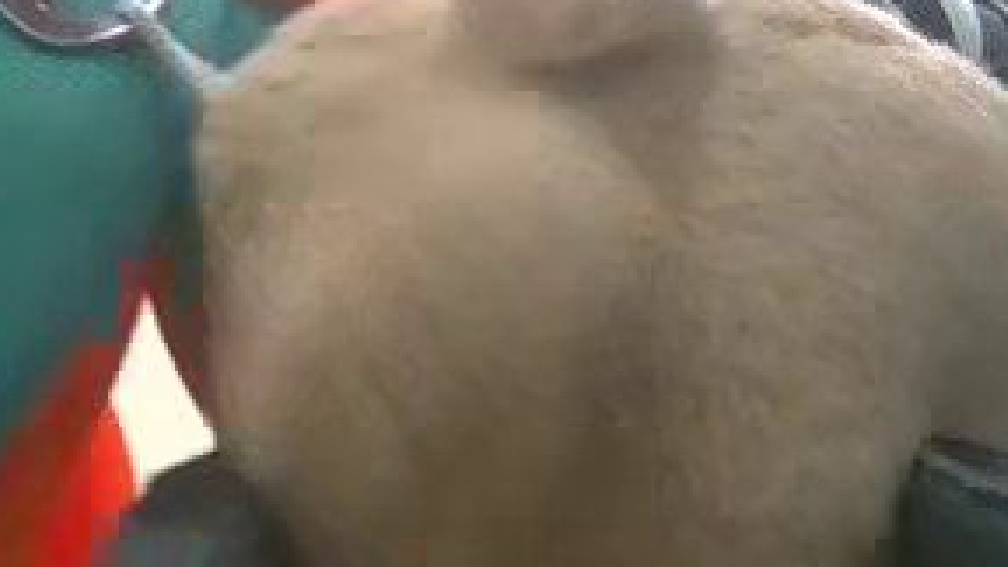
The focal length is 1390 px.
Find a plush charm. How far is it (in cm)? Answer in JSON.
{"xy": [656, 481], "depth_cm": 8.9}
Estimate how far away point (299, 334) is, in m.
0.09
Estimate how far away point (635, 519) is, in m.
0.09
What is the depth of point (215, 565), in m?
0.08
